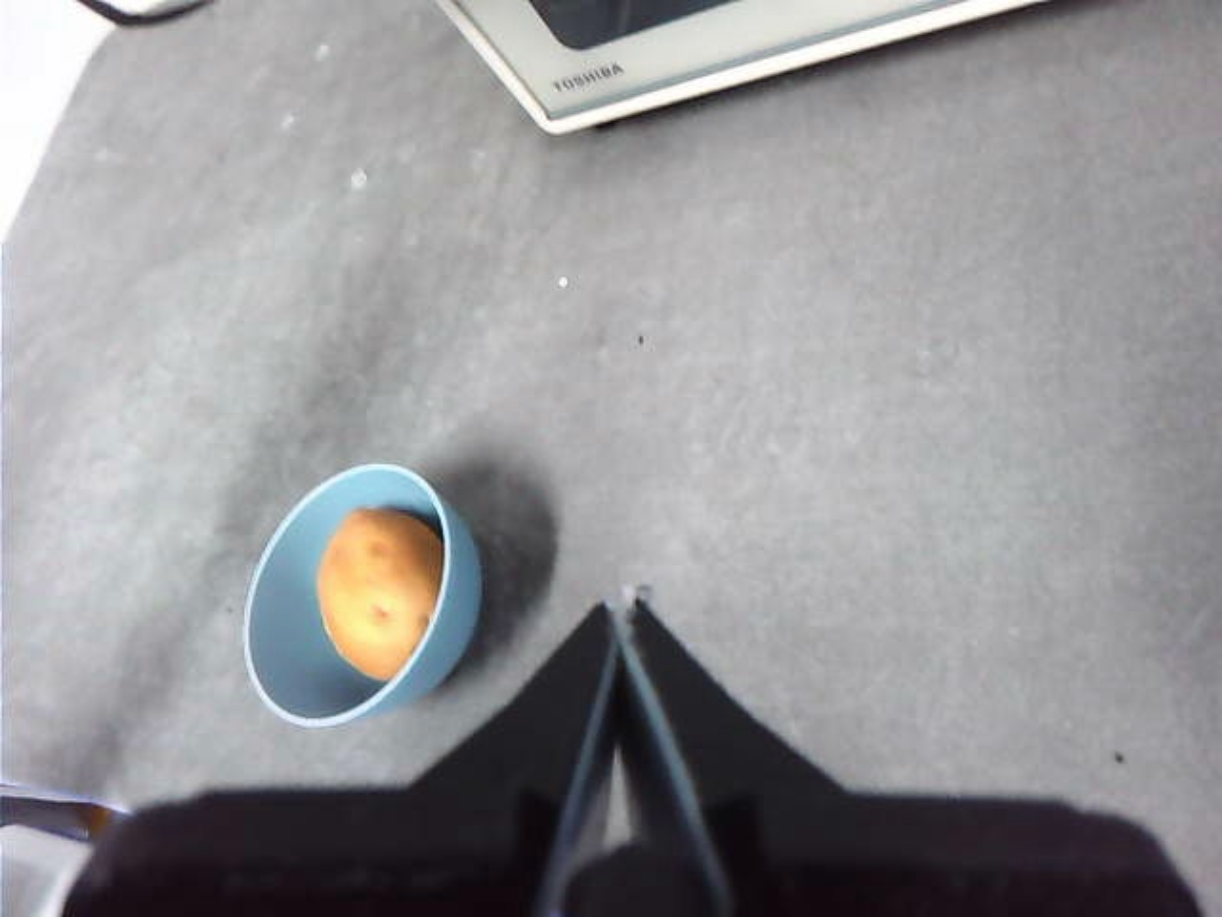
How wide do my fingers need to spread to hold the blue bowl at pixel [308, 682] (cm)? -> 12.0 cm.
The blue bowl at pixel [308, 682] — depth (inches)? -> 15.7 in.
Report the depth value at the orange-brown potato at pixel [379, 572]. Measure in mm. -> 379 mm.
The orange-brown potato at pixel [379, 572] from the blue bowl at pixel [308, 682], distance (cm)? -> 6.9 cm.
